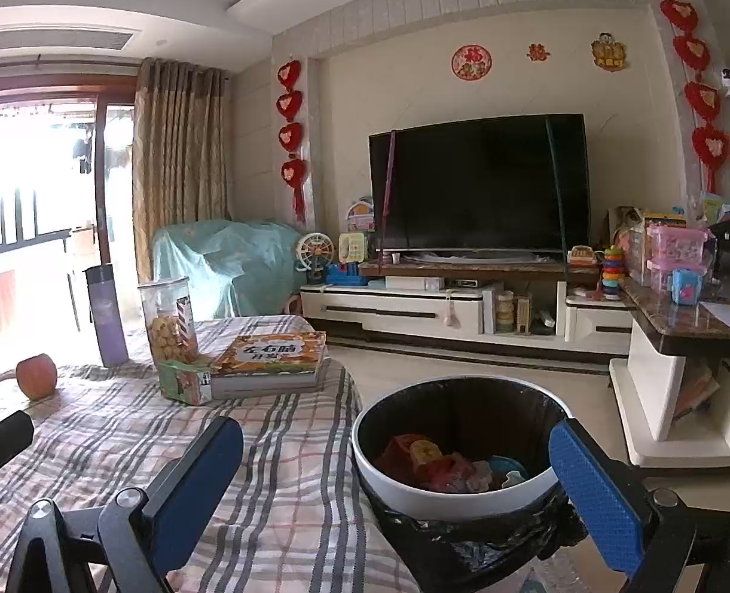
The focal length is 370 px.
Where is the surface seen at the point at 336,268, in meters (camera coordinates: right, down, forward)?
(-0.175, -0.169, 2.229)

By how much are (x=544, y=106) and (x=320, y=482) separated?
2053mm

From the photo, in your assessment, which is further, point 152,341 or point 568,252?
point 568,252

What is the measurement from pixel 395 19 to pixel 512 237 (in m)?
1.56

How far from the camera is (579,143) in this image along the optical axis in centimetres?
141.1

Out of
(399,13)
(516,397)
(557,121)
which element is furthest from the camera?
(399,13)

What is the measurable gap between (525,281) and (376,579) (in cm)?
174.8

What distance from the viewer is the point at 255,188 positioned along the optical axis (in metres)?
2.82

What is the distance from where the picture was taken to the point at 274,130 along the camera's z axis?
2489mm

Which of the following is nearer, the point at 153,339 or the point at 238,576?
the point at 238,576

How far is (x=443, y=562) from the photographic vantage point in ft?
0.67

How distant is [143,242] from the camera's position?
2284 mm

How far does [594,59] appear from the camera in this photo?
1395mm

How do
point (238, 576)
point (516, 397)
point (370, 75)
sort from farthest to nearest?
point (370, 75)
point (516, 397)
point (238, 576)

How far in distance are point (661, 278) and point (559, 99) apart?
49.96 inches

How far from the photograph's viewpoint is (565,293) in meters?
1.51

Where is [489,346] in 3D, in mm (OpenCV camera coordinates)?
(605, 241, 1704)

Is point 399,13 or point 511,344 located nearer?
point 511,344

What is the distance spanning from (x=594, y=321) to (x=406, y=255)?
42.26 inches

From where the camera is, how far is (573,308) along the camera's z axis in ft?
4.72

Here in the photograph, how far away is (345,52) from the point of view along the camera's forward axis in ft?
7.18

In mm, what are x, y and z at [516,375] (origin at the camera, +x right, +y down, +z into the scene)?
(664, 345, 1500)

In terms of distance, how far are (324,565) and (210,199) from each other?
10.051 ft
